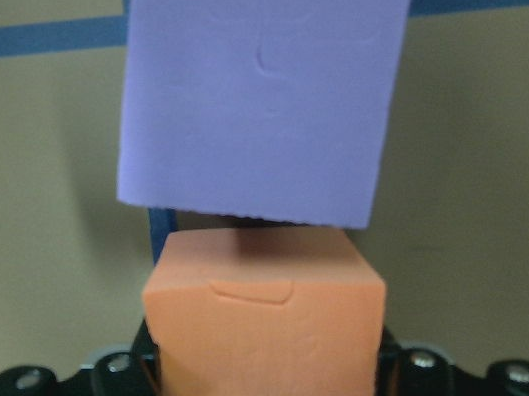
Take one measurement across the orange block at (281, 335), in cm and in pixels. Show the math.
Real span ≈ 5.6 cm
Edge pixels: (152, 335), (380, 335)
Span in pixels = 380 - 152 = 228 px
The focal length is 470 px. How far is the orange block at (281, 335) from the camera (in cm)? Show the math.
Distance = focal length · real span / span in pixels = 470 · 5.6 / 228 = 11.5 cm
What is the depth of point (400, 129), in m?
0.162
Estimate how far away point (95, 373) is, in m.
0.106
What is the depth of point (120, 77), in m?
0.162
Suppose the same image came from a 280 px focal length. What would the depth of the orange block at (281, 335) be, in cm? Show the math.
Distance = focal length · real span / span in pixels = 280 · 5.6 / 228 = 6.9 cm
